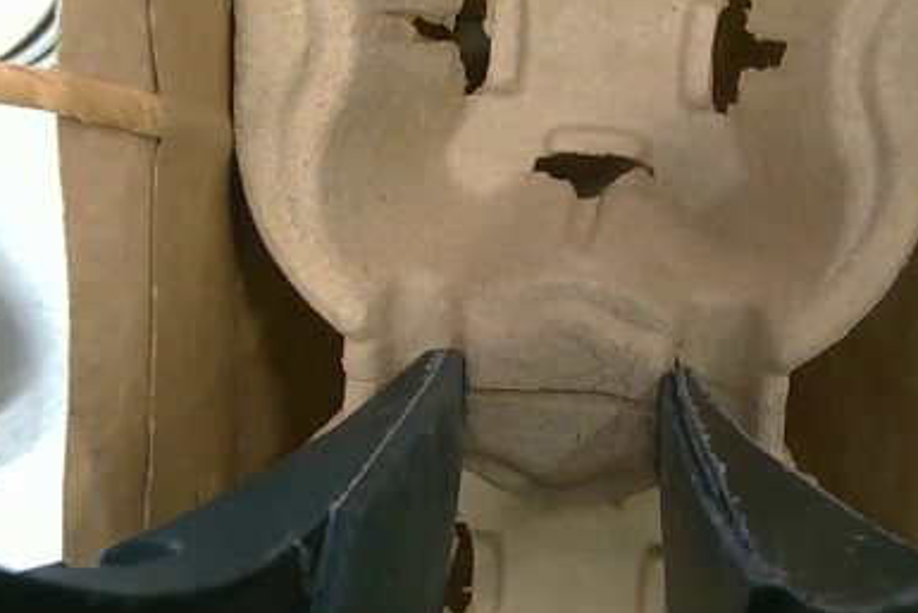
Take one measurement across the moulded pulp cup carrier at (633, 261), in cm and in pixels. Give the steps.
Actual span ≈ 9.7 cm
Opposite edges: (277, 261), (904, 261)
Apparent span = 904 - 277 = 627 px
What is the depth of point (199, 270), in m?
0.14
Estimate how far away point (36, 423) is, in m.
0.37
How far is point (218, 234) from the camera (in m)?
0.15
